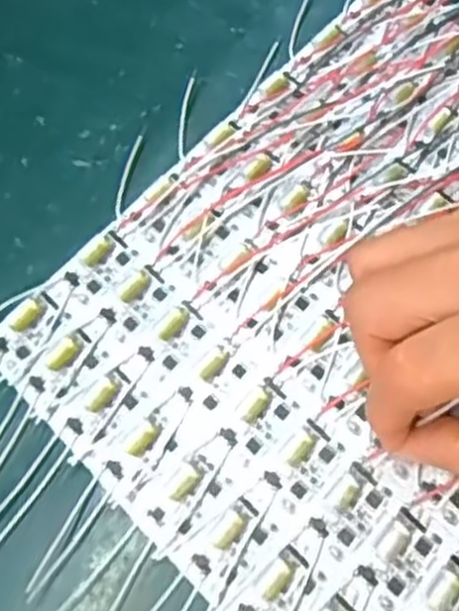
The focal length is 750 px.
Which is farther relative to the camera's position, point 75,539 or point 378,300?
point 75,539

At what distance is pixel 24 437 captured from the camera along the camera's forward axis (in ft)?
1.00

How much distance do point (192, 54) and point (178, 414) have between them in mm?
160

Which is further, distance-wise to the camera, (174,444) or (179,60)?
(179,60)

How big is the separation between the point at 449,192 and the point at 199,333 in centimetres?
11.7

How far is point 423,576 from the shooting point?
272 millimetres

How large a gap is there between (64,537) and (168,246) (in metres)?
0.11

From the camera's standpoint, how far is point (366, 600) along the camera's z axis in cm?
27.4

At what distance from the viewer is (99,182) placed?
0.33 m

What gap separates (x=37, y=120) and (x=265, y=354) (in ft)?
0.48

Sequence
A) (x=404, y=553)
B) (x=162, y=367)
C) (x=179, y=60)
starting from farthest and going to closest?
(x=179, y=60) → (x=162, y=367) → (x=404, y=553)

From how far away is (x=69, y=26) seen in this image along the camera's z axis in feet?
1.15

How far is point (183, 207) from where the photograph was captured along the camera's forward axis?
1.048 ft

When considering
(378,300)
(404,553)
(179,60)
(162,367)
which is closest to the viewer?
(378,300)

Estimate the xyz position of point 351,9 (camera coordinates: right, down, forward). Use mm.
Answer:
(57, -140, 334)

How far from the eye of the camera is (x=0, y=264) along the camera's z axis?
12.75 inches

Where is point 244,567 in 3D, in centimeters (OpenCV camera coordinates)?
(0.7, 8.7, 28.2)

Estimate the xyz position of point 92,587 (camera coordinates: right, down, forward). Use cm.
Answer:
(-4.3, 9.1, 28.8)

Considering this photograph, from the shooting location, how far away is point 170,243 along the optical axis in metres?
0.32

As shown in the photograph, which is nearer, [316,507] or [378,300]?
[378,300]

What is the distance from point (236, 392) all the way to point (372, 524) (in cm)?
6.7

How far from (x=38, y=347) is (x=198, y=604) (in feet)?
0.36

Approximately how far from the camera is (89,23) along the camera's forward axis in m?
0.35
